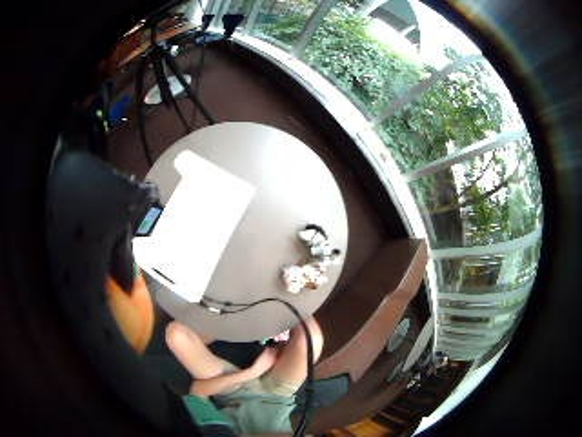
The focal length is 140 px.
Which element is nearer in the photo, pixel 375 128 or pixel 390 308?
pixel 390 308

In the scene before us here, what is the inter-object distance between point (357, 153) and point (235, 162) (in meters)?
1.088

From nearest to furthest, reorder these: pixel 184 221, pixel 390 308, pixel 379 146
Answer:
1. pixel 184 221
2. pixel 390 308
3. pixel 379 146

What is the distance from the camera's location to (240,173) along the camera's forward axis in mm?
491

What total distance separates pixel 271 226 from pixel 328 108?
110.6cm

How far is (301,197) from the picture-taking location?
1.820 ft

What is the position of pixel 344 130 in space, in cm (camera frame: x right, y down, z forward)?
(44.3, -72.4, 108.4)

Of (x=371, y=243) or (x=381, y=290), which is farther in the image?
(x=371, y=243)

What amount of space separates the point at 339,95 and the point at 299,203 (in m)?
1.405

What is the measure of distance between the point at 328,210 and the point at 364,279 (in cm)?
80.5

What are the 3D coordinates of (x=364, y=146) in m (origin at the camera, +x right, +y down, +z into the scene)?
(0.587, -0.543, 1.021)

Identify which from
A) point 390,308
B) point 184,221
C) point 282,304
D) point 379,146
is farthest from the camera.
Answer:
point 379,146

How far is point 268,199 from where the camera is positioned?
510 mm

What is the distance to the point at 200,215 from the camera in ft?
0.984

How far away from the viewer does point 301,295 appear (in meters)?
0.476

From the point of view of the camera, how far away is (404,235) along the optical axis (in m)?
1.144

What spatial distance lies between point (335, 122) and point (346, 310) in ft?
5.102

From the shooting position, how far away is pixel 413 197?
3.814 ft

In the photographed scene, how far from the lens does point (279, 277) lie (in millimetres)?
464

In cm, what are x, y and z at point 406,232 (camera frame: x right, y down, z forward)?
(108.1, 21.0, 109.4)

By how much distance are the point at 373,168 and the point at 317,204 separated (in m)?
0.826

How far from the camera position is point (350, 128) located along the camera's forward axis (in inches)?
39.34

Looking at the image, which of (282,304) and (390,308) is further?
(390,308)
